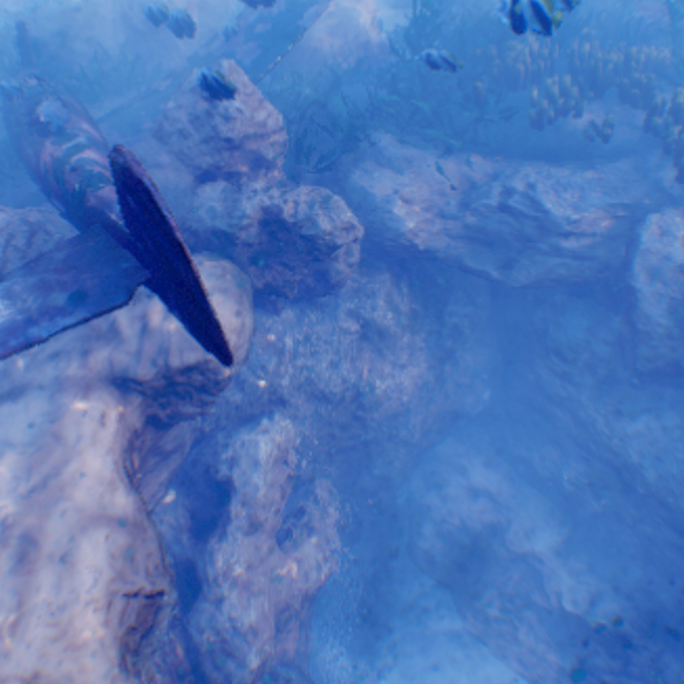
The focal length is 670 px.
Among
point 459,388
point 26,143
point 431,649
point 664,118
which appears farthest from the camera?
point 431,649

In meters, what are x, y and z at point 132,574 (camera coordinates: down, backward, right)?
(1.92, -6.12, -1.81)

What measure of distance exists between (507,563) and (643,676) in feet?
8.02

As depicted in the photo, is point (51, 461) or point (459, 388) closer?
point (51, 461)

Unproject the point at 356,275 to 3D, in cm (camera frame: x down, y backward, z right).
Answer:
(-116, -1098, 22)

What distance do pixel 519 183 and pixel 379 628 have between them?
1054cm

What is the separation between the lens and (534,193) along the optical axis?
10.6m

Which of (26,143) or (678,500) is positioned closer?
(26,143)

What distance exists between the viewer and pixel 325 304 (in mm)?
10713

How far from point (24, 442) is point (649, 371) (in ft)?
29.7

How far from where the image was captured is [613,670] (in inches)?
480

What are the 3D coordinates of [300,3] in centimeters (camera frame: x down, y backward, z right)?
(-646, -1176, -79)

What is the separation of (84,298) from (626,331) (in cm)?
851

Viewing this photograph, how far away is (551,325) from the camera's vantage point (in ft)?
38.9

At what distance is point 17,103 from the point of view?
34.4 ft

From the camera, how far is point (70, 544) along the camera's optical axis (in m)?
5.95

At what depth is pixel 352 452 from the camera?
1212 cm

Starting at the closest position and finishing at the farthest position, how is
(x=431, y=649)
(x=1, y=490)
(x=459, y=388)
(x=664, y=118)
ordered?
(x=1, y=490), (x=664, y=118), (x=459, y=388), (x=431, y=649)

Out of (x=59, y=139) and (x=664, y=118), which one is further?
(x=664, y=118)

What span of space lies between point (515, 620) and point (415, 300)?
5.61m

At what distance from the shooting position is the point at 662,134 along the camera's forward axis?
34.9 feet

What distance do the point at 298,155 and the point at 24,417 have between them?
6596 millimetres

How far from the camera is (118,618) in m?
5.92
